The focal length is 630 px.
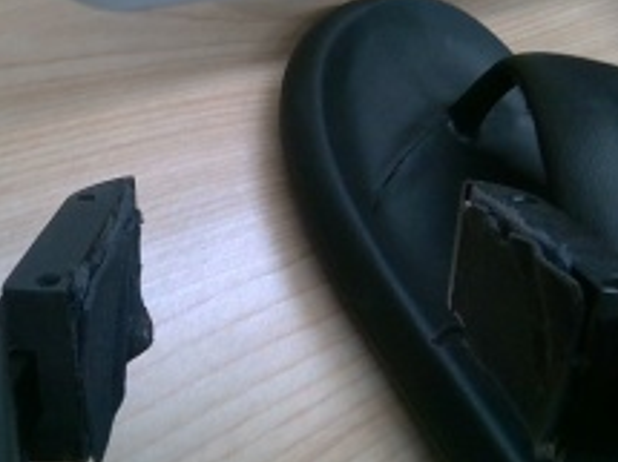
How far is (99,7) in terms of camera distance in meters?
0.196

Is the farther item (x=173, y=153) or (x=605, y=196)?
(x=173, y=153)

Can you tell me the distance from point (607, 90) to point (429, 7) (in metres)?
0.076

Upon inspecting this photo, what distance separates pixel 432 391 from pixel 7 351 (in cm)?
11.9

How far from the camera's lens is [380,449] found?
171mm

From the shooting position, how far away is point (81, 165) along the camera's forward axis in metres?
0.171

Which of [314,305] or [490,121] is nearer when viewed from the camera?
[314,305]

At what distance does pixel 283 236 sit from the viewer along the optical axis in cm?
18.7

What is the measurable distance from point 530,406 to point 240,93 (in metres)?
0.145

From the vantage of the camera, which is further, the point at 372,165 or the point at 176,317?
the point at 372,165

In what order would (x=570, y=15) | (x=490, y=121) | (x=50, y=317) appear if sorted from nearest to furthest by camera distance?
(x=50, y=317) → (x=490, y=121) → (x=570, y=15)

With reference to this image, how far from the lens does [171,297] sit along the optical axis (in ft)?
0.541

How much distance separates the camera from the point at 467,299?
10.4 cm

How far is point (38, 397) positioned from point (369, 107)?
5.84 inches

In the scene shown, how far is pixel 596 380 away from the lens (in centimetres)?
8.0

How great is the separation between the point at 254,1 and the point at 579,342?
184 millimetres

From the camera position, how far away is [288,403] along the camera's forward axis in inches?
6.53

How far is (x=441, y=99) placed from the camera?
0.710 ft

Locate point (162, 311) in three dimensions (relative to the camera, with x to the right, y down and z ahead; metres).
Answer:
(-0.039, 0.021, 0.162)

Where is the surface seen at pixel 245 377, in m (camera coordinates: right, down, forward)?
(-0.017, 0.039, 0.164)

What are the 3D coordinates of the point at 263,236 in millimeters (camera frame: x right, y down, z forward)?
(-14, 2, 184)

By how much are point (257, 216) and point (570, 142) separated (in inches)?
3.39

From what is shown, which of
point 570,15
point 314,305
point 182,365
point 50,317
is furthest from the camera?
point 570,15
